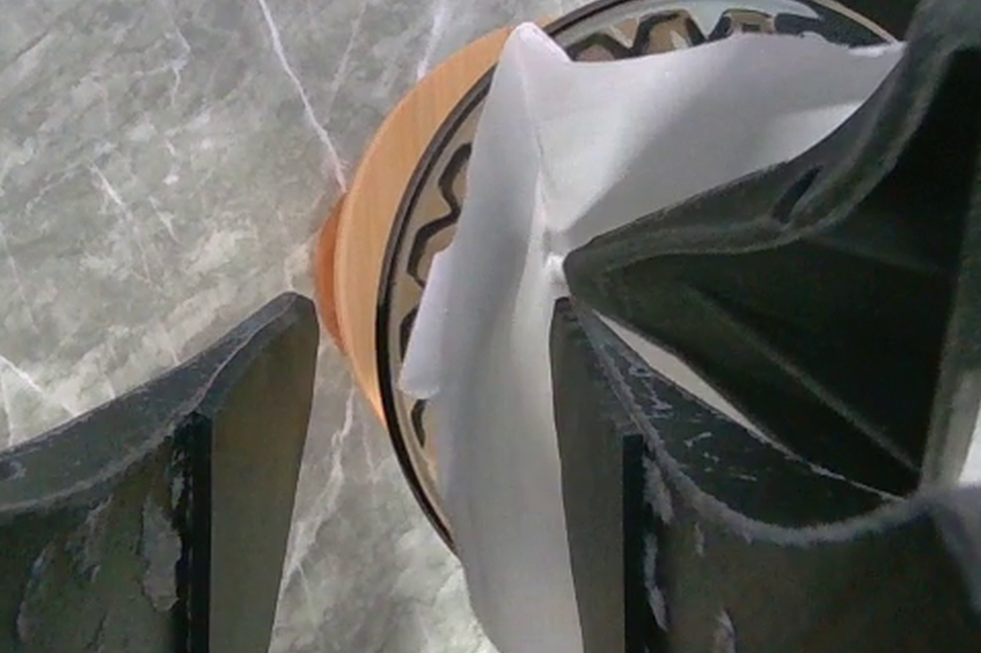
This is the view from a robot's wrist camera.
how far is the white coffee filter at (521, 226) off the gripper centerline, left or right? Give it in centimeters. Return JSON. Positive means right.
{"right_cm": 1.6}

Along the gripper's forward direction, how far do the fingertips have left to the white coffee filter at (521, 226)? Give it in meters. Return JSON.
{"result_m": 0.017}

